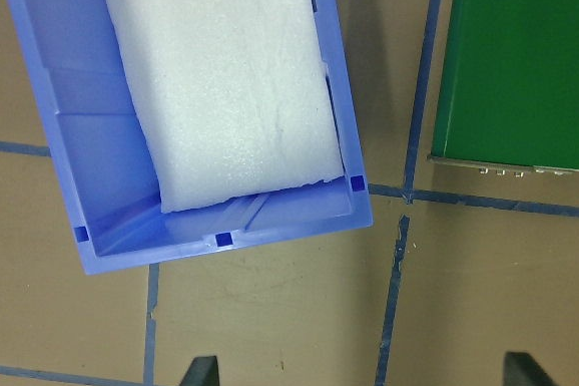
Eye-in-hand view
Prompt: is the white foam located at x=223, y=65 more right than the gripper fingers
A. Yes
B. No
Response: B. No

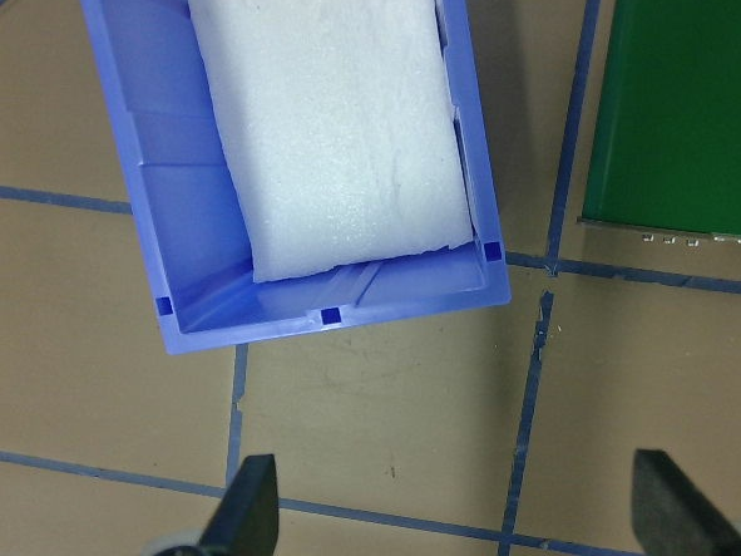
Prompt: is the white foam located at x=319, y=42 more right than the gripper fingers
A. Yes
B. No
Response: B. No

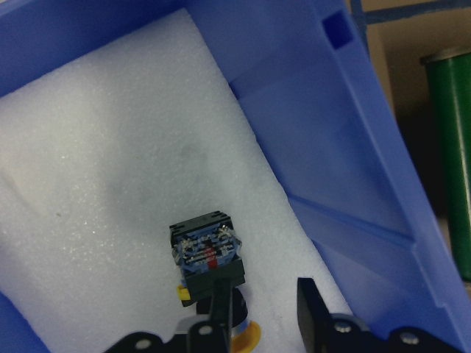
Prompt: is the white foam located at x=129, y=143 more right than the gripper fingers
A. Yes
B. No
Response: B. No

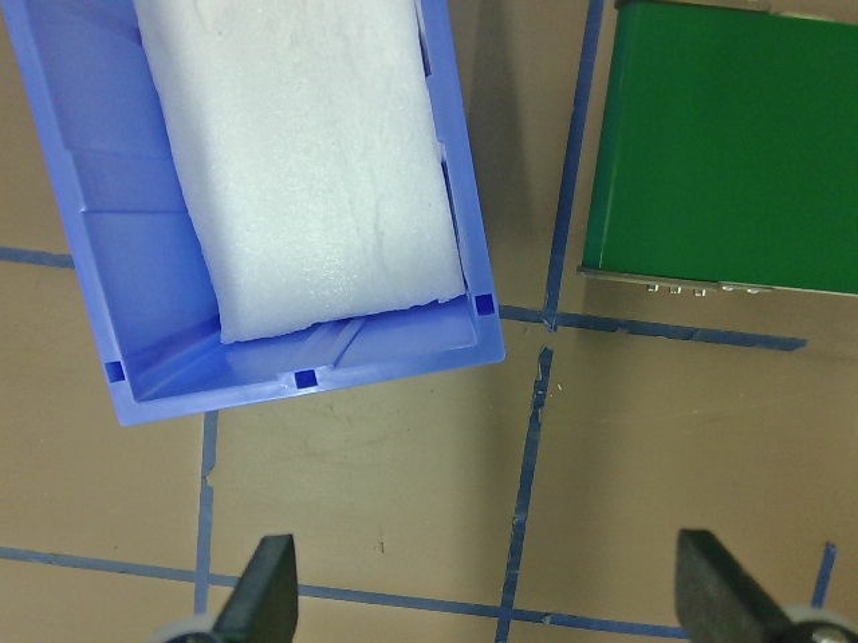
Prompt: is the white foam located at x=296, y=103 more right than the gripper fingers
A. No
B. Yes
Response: A. No

